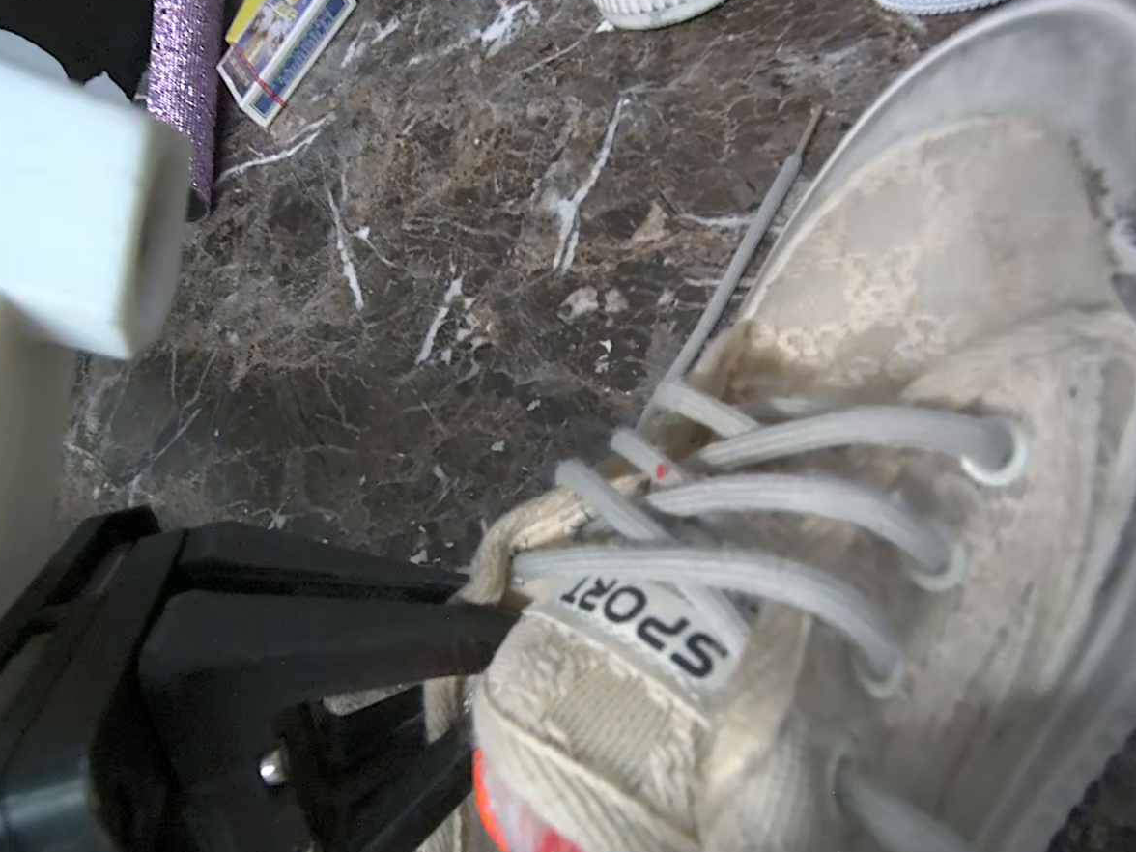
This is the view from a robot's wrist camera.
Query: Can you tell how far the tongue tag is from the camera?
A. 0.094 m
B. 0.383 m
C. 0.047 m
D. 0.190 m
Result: A
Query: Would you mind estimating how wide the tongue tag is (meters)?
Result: 0.011 m
